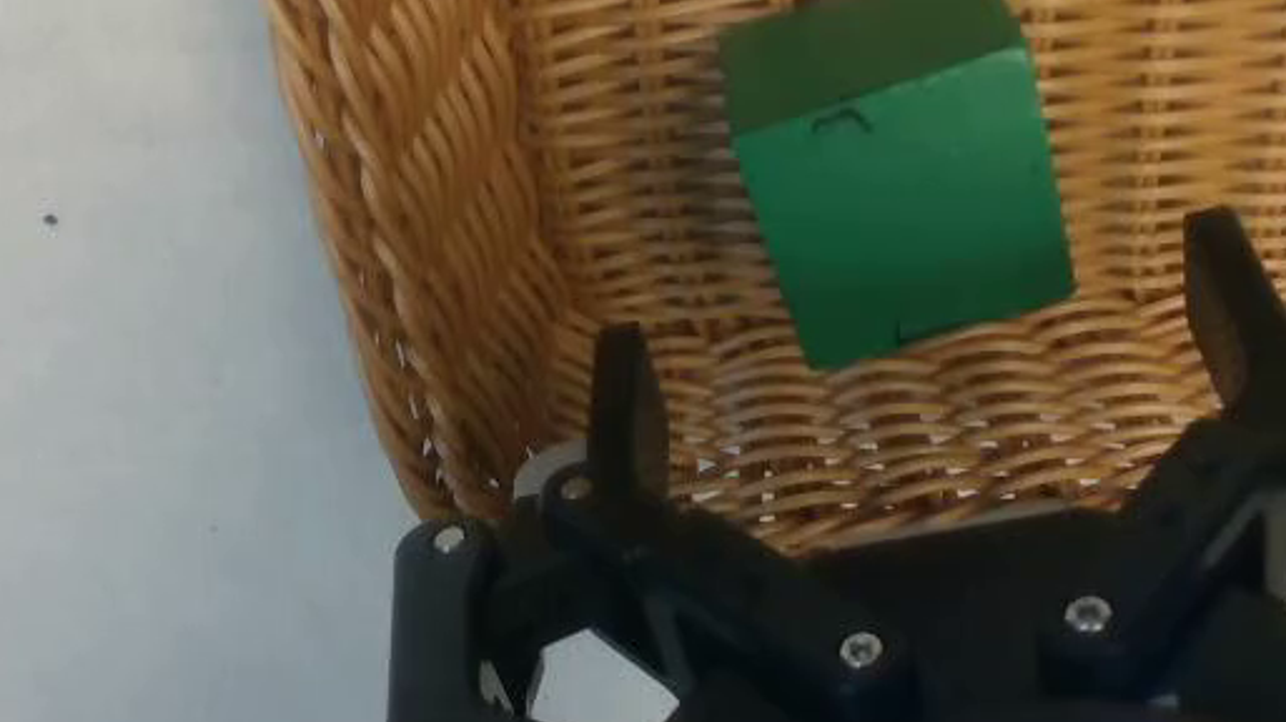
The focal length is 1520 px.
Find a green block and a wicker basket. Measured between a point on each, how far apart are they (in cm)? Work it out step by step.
Green block: pixel (891, 146), depth ≈ 25.3 cm
Wicker basket: pixel (1269, 51), depth ≈ 30.1 cm
Gap across the image ≈ 8.5 cm
Depth gap = 30.1 - 25.3 = 4.8 cm
Total distance = sqrt(gap across the image^2 + depth gap^2) = sqrt(8.5^2 + 4.8^2) = 9.8 cm
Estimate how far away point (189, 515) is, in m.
0.377
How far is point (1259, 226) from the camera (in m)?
0.320
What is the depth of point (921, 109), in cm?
24.9
